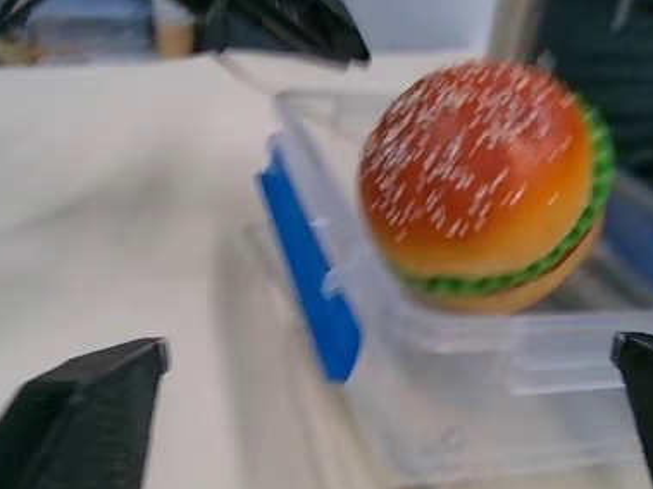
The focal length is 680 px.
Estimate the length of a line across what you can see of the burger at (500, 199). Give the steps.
Actual size ≈ 8.6 cm
Edges: (398, 97), (573, 271)
Size in pixels = √((573 − 398)² + (271 − 97)²) = 247 px
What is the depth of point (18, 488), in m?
0.060
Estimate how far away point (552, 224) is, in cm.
21.4
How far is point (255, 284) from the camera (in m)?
0.367
